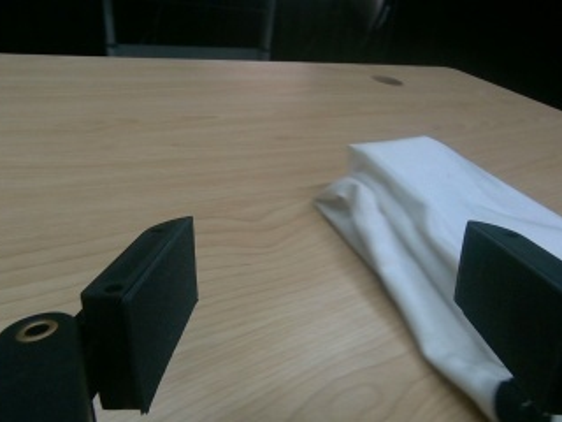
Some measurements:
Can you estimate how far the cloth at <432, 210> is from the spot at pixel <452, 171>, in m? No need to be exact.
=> 0.07 m
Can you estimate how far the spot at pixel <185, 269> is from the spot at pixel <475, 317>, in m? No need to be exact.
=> 0.07 m
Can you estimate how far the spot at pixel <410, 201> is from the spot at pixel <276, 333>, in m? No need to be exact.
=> 0.11 m
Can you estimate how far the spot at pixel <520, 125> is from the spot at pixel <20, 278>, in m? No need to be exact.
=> 0.55 m
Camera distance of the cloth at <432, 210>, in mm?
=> 213 mm
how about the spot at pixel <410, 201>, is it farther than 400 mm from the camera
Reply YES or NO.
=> NO
